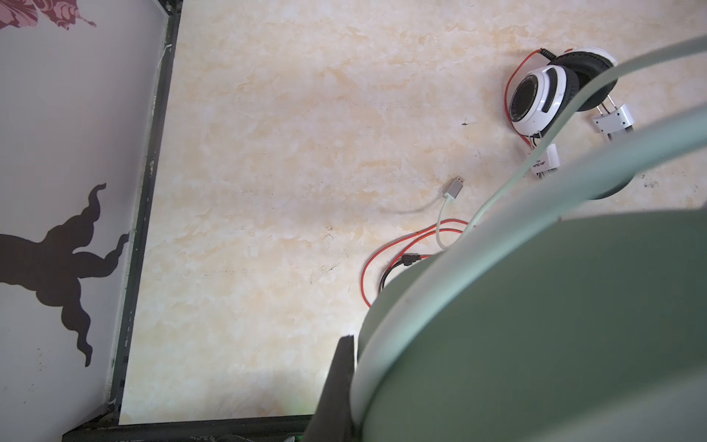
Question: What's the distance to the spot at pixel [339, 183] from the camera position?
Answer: ~0.414 metres

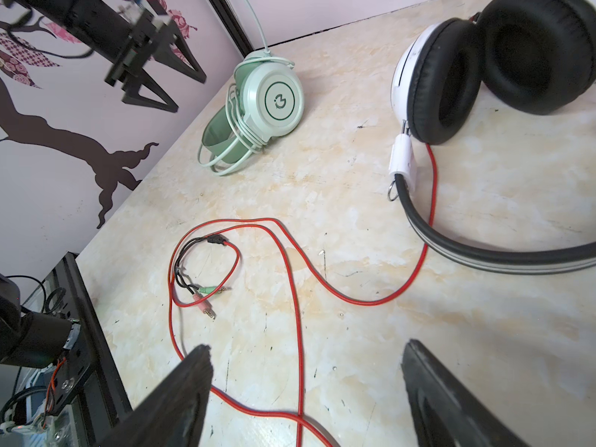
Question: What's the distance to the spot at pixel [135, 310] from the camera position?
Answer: ~0.380 metres

